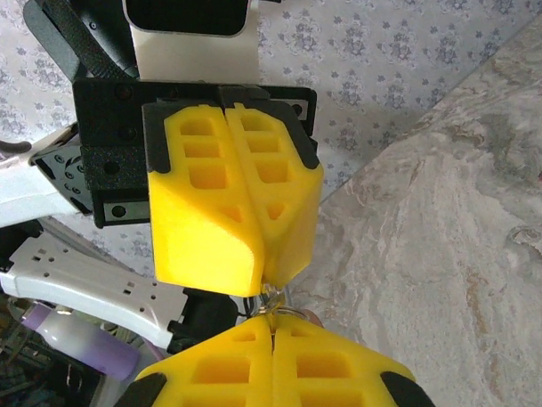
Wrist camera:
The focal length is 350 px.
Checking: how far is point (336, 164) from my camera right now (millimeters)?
698
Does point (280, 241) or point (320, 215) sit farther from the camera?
point (320, 215)
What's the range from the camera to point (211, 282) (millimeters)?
89
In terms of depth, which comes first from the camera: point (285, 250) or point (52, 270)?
point (285, 250)
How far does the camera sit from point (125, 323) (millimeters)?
391
